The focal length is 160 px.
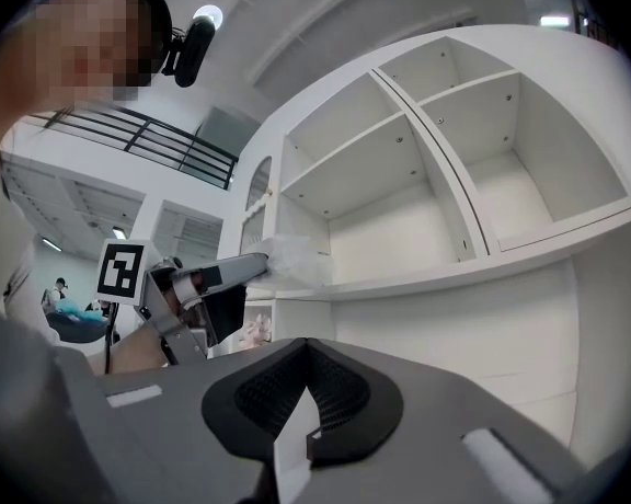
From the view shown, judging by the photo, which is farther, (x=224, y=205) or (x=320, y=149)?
(x=224, y=205)

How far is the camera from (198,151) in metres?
2.169

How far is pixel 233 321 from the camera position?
0.195m

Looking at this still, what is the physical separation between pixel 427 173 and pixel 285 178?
0.446 m

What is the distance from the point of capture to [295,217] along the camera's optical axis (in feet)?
1.726

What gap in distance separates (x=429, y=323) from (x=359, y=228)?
365mm

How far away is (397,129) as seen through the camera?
11.84 inches

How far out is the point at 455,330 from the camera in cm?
30.8

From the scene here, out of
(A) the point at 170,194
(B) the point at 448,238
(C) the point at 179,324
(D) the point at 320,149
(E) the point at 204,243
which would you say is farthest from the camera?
(E) the point at 204,243

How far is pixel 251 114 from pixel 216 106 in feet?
2.382

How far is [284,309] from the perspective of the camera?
407mm

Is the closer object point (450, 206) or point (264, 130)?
point (450, 206)

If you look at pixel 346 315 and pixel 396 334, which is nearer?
pixel 396 334

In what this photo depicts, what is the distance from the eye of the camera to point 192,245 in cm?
286.8

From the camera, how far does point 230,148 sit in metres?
3.129

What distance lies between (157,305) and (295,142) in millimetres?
750

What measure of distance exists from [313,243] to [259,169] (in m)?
0.449

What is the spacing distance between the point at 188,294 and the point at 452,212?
1.300ft

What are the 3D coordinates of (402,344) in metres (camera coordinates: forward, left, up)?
(0.382, -0.233, -0.246)

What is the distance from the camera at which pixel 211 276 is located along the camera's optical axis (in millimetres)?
148

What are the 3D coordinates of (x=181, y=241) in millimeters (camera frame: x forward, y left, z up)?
(2649, 2584, 200)

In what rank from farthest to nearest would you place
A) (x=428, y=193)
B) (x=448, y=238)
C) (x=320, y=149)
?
(x=320, y=149), (x=428, y=193), (x=448, y=238)

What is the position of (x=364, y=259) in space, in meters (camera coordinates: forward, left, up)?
(0.531, -0.159, -0.023)
